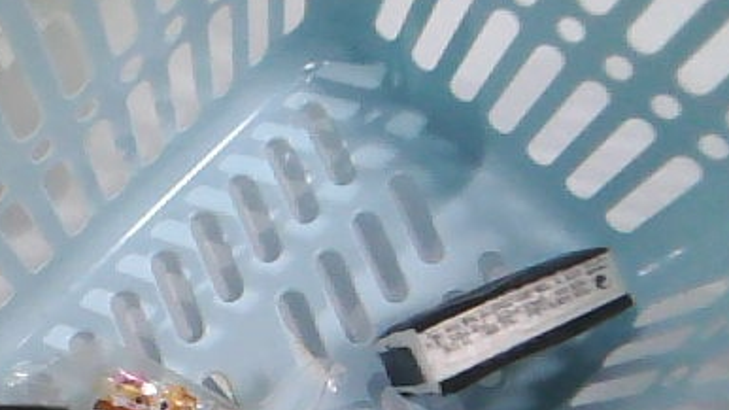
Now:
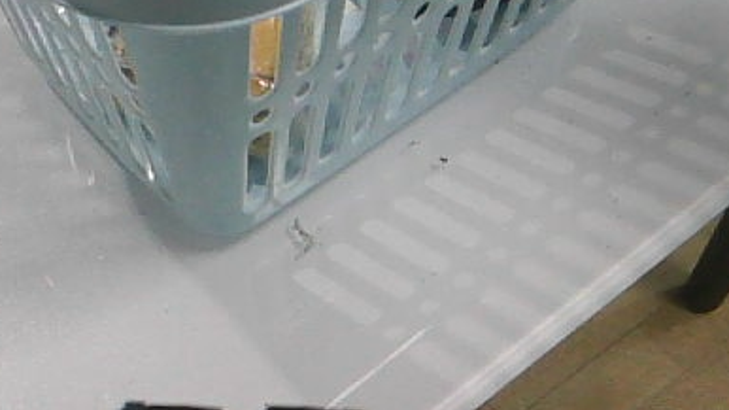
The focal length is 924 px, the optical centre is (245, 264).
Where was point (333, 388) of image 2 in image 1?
out of view
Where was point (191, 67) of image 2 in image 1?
out of view
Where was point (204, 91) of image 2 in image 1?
out of view
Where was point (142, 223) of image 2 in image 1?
out of view
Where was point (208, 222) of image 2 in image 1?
out of view
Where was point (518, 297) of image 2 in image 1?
out of view
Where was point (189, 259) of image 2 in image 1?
out of view
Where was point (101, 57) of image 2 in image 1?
out of view
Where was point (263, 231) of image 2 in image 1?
out of view
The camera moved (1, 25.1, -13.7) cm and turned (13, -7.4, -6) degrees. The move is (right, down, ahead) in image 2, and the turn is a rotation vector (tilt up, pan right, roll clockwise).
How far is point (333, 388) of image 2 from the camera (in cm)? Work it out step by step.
In image 1: out of view, so can't triangulate
Depth ≈ 36.5 cm
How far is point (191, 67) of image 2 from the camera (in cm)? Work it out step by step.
In image 1: out of view, so can't triangulate
Depth ≈ 28.5 cm
